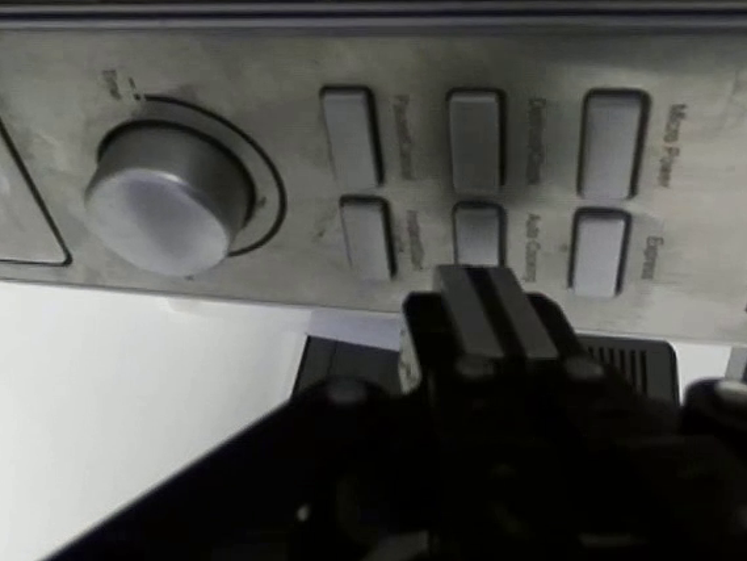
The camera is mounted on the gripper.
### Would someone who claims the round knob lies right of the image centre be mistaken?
yes

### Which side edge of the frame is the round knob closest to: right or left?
left

